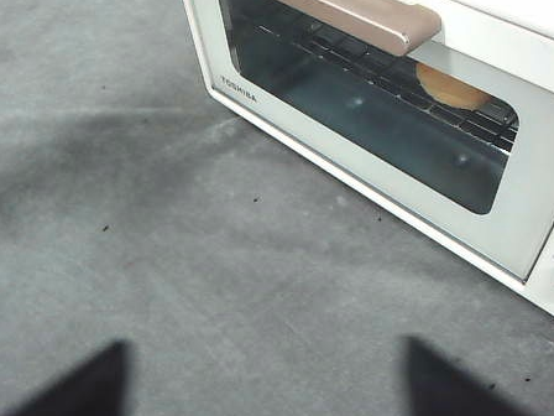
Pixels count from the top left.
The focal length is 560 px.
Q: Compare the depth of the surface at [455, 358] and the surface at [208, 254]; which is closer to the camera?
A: the surface at [455, 358]
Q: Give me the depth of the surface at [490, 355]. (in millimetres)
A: 352 mm
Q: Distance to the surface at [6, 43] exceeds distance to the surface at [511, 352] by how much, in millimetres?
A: 258 mm
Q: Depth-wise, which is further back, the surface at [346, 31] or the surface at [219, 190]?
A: the surface at [219, 190]
